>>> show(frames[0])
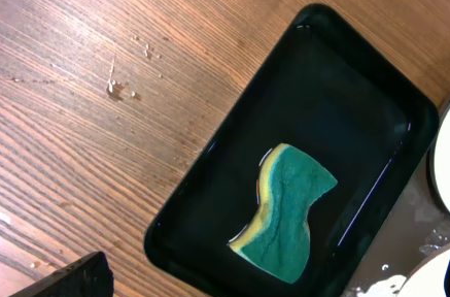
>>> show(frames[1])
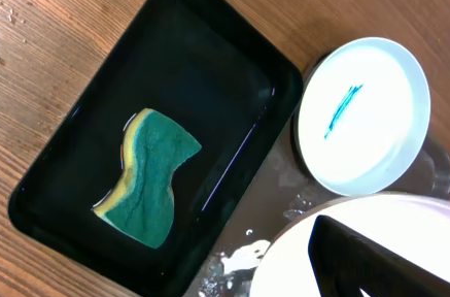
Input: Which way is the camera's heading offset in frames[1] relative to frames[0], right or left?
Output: Right
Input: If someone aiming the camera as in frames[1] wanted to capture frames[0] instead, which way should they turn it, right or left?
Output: Left
